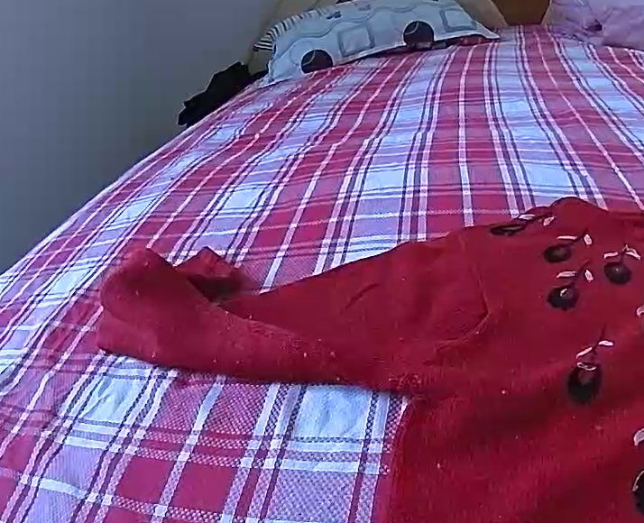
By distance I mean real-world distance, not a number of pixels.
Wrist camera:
Between the spot at pixel <275, 330> and the spot at pixel <396, 80>, the distance is 82.2 cm.
Taking depth into account, the spot at pixel <547, 53> and the spot at pixel <374, 7> are 47.1 cm apart.
Along the camera's viewing axis, the spot at pixel <396, 80> is 103.5 cm out.
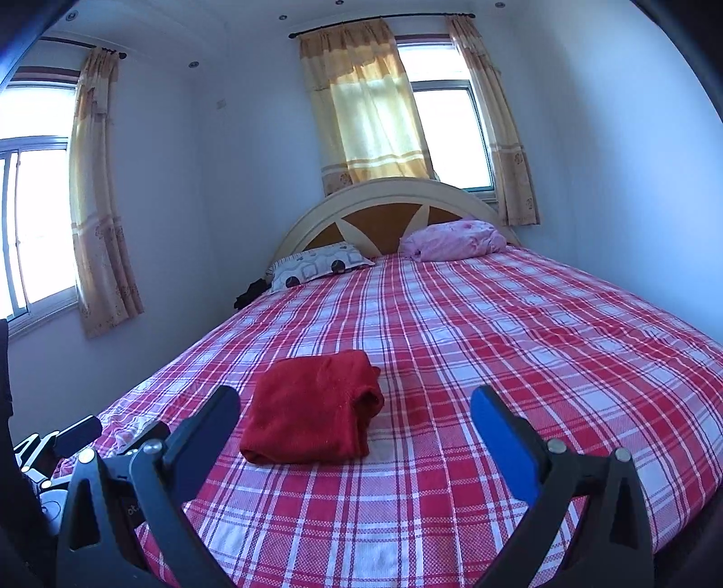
Between the spot at pixel <258, 440> and the spot at pixel <503, 317>, the distance is 58.4 cm.
Taking depth into account, the spot at pixel <274, 452> and the spot at pixel <346, 210> are 171.5 cm apart.
Along the camera's viewing axis, the spot at pixel <409, 175> is 171.2 cm out.
